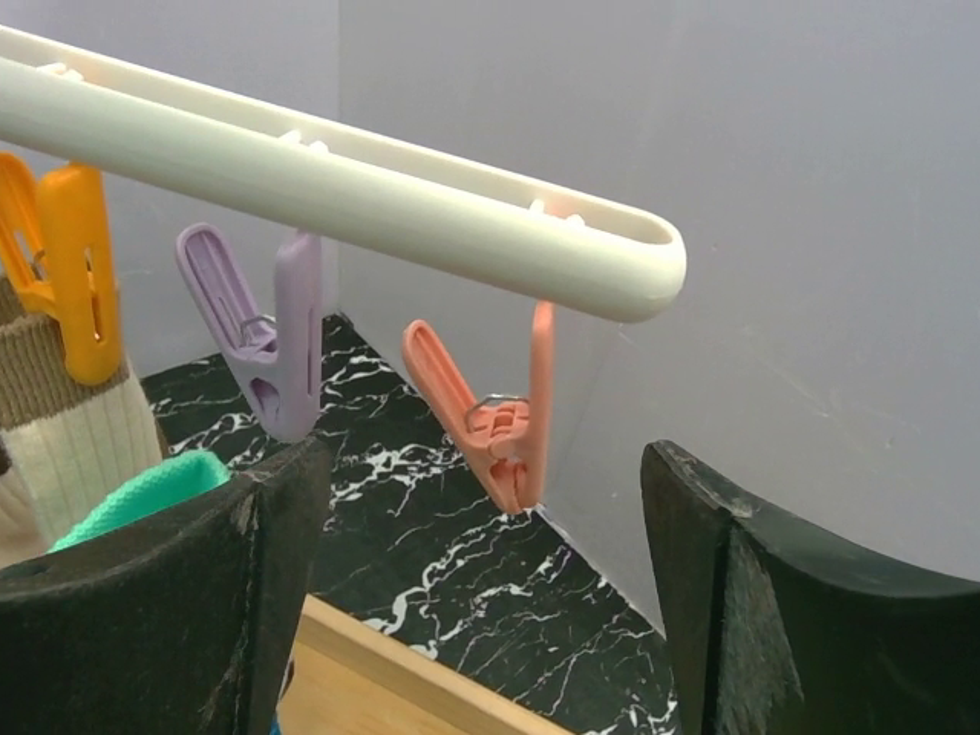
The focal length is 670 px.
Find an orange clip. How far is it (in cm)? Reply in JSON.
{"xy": [40, 218], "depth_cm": 15.1}
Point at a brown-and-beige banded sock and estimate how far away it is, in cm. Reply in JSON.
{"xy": [80, 432], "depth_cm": 18.1}
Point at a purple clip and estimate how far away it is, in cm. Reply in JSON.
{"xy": [270, 345], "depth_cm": 15.8}
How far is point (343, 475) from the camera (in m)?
0.669
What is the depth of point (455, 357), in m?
0.711
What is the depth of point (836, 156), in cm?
37.5
